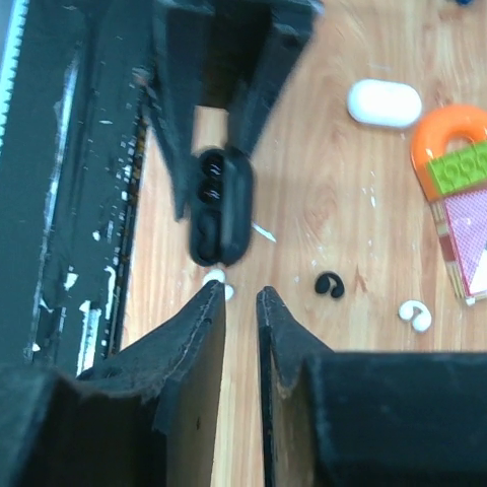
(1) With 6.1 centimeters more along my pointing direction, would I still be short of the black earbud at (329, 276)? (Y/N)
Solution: Y
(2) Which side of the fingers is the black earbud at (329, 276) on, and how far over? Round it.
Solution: Right 0.07 meters
